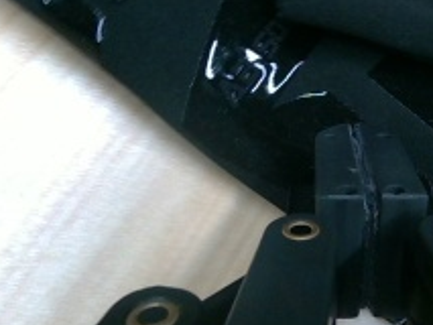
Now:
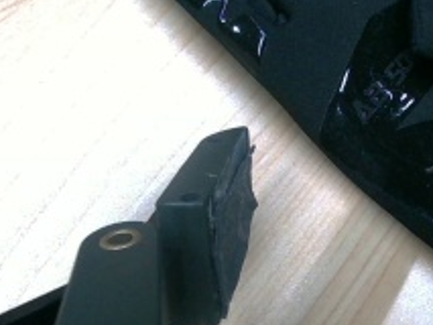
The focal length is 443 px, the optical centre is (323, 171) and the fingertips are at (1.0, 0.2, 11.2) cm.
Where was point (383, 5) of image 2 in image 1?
out of view
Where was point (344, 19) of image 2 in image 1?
out of view
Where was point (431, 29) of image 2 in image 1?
out of view
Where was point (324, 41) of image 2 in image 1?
[176, 17]
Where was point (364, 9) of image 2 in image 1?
out of view
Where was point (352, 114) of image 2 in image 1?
[219, 97]
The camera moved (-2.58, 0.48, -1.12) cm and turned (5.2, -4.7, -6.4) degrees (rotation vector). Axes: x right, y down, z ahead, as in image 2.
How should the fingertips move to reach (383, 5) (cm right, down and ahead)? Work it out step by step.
Match in image 1: out of view, so can't triangulate
Depth ≈ 13.2 cm
Right of the camera = (x - centre x) * depth / focal length = (383 - 323) * 13.2 / 443 = 1.8 cm
Down from the camera = (y - centre y) * depth / focal length = (5 - 171) * 13.2 / 443 = -4.9 cm
Offset = (right, down, depth) - fingertips = (1.8, -4.9, 13.2) - (1.0, 0.2, 11.2) = (0.8, -5.1, 2.0) cm
Between the fingers? no
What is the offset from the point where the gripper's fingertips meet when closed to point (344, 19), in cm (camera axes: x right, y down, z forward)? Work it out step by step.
Match in image 1: out of view, so can't triangulate
Depth ≈ 12.8 cm
Right of the camera = (x - centre x) * depth / focal length = (344 - 323) * 12.8 / 443 = 0.6 cm
Down from the camera = (y - centre y) * depth / focal length = (19 - 171) * 12.8 / 443 = -4.4 cm
Offset = (right, down, depth) - fingertips = (0.6, -4.4, 12.8) - (1.0, 0.2, 11.2) = (-0.4, -4.6, 1.6) cm
Between the fingers? no
